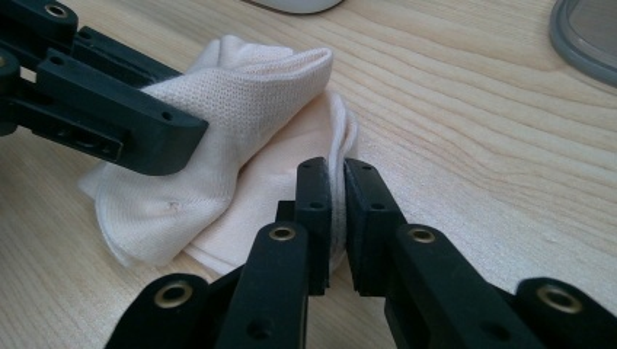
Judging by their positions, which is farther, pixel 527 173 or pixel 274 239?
pixel 527 173

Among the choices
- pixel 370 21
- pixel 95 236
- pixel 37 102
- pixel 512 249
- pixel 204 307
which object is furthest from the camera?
pixel 370 21

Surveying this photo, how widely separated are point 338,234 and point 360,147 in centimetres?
4.8

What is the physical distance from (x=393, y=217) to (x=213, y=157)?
53mm

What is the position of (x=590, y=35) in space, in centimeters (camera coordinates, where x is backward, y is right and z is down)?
(-14.2, 12.7, -6.3)

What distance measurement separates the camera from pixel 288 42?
0.170 meters

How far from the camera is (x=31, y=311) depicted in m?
0.112

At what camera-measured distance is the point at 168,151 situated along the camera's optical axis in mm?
79

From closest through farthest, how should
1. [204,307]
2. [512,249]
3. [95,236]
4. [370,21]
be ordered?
[204,307] → [512,249] → [95,236] → [370,21]

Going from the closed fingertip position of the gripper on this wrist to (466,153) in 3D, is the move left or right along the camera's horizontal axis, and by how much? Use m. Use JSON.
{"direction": "right", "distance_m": 0.053}

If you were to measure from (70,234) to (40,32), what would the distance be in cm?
7.6

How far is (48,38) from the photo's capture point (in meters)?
0.093

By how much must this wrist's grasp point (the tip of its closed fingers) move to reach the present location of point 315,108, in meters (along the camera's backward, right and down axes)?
(-0.008, -0.006, -0.032)

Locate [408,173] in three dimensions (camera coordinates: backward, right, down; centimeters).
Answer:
(-12.2, 3.9, 0.0)

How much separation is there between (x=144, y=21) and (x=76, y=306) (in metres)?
0.169

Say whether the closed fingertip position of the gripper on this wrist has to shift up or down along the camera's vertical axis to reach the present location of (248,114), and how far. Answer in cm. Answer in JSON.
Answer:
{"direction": "up", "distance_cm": 2.3}

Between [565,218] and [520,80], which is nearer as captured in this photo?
[565,218]

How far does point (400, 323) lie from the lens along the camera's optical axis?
2.58 inches

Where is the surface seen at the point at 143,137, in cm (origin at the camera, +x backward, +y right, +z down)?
(-7.5, -3.9, -0.9)

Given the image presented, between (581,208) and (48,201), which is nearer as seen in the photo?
(581,208)

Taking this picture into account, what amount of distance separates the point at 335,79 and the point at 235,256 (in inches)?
3.80

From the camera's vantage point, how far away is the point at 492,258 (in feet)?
0.339

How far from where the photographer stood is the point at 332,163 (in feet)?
0.327

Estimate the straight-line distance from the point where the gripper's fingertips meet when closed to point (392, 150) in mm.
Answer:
34

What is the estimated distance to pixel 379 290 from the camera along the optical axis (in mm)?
76

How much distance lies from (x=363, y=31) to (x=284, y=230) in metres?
0.138

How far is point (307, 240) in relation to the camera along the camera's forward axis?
0.210ft
